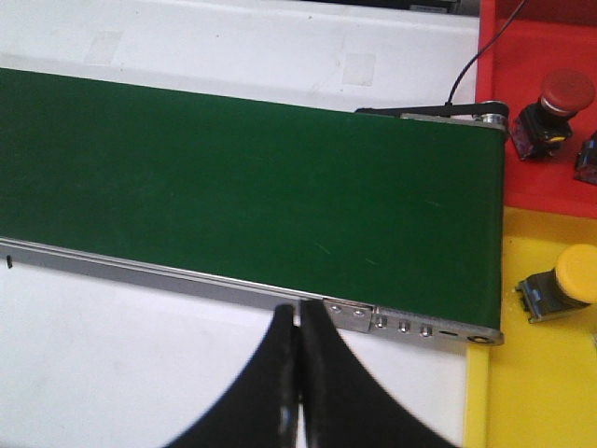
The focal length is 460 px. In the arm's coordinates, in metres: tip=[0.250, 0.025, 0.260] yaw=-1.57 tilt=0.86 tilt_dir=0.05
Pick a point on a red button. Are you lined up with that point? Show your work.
Red button: at (566, 89)
Where the gripper would land if lowered vertically: (328, 422)
Gap right in the picture: about 0.187 m
Gap up in the picture: about 0.216 m
Picture right, in the arm's axes = (cos(yaw), sin(yaw)) = (cos(-1.57), sin(-1.57)) = (0.001, -1.000)
Picture up, in the arm's axes = (-sin(yaw), cos(yaw)) = (1.000, 0.001)
Move = gap right * picture right + gap up * picture up = 0.187 * (0.001, -1.000) + 0.216 * (1.000, 0.001) = (0.216, -0.187) m
New position = tip + move = (0.250, 0.025) + (0.216, -0.187) = (0.466, -0.162) m
Length of the move = sqrt(0.216^2 + (-0.187)^2) = 0.286 m
Lined up (within 0.02 m)? 0.286 >= 0.02, so no
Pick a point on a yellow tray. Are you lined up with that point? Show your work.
Yellow tray: at (532, 386)
Where the gripper would land if lowered vertically: (328, 422)
Gap right in the picture: about 0.145 m
Gap up in the picture: about 0.021 m
Picture right, in the arm's axes = (cos(yaw), sin(yaw)) = (cos(-1.57), sin(-1.57)) = (0.001, -1.000)
Picture up, in the arm's axes = (-sin(yaw), cos(yaw)) = (1.000, 0.001)
Move = gap right * picture right + gap up * picture up = 0.145 * (0.001, -1.000) + 0.021 * (1.000, 0.001) = (0.021, -0.145) m
New position = tip + move = (0.250, 0.025) + (0.021, -0.145) = (0.271, -0.120) m
Length of the move = sqrt(0.021^2 + (-0.145)^2) = 0.147 m
Lined up (within 0.02 m)? 0.147 >= 0.02, so no
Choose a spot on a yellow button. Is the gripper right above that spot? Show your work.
Yellow button: at (576, 261)
Where the gripper would land if lowered vertically: (328, 422)
Gap right in the picture: about 0.159 m
Gap up in the picture: about 0.083 m
Picture right, in the arm's axes = (cos(yaw), sin(yaw)) = (cos(-1.57), sin(-1.57)) = (0.001, -1.000)
Picture up, in the arm's axes = (-sin(yaw), cos(yaw)) = (1.000, 0.001)
Move = gap right * picture right + gap up * picture up = 0.159 * (0.001, -1.000) + 0.083 * (1.000, 0.001) = (0.083, -0.159) m
New position = tip + move = (0.250, 0.025) + (0.083, -0.159) = (0.333, -0.134) m
Length of the move = sqrt(0.083^2 + (-0.159)^2) = 0.179 m
Lined up (within 0.02 m)? 0.179 >= 0.02, so no
